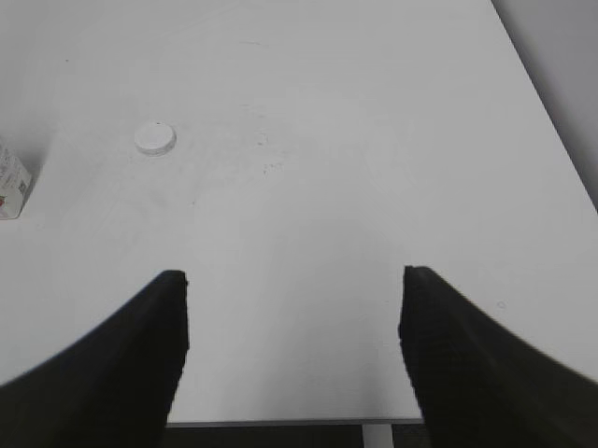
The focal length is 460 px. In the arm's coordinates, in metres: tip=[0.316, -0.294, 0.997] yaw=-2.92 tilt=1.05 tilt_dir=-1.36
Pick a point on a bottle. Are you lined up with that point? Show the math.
Bottle: at (15, 177)
Going straight down, the gripper lands at: (287, 443)
Gap right in the image ≈ -0.233 m
Gap up in the image ≈ 0.207 m
Image right, in the arm's axes = (cos(yaw), sin(yaw)) = (cos(-2.92), sin(-2.92)) = (-0.976, -0.220)
Image up, in the arm's axes = (-sin(yaw), cos(yaw)) = (0.220, -0.976)
Move = gap right × image right + gap up × image up = -0.233 × (-0.976, -0.220) + 0.207 × (0.220, -0.976) = (0.273, -0.151) m
Goal = tip + move = (0.316, -0.294) + (0.273, -0.151) = (0.589, -0.445) m
Length of the move = √(0.273² + (-0.151)²) = 0.312 m
Lined up (within 0.02 m)? 0.312 ≥ 0.02, so no
